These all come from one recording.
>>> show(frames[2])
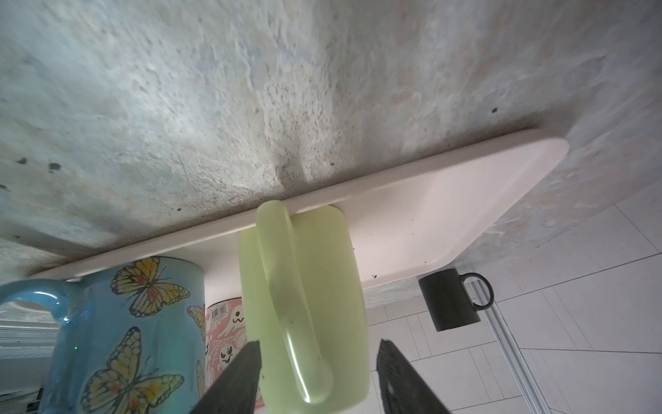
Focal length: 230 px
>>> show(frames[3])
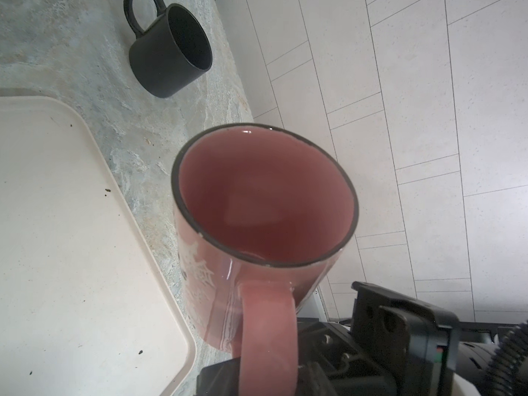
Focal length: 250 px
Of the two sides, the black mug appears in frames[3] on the left.
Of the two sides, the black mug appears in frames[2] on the right.
